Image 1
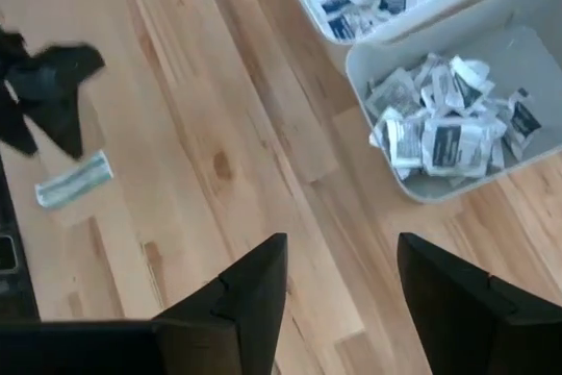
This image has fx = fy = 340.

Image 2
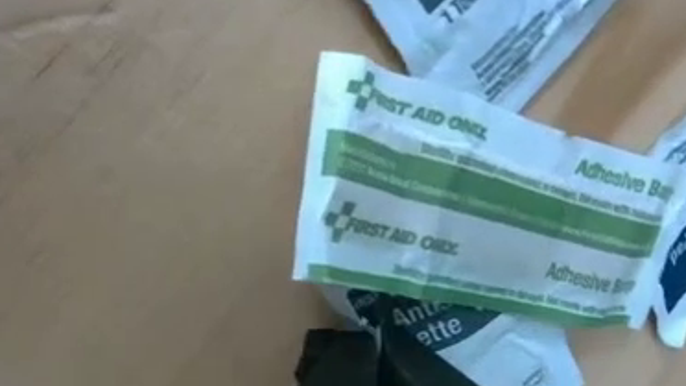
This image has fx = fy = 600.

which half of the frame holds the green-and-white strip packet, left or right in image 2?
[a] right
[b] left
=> a
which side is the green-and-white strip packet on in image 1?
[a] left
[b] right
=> a
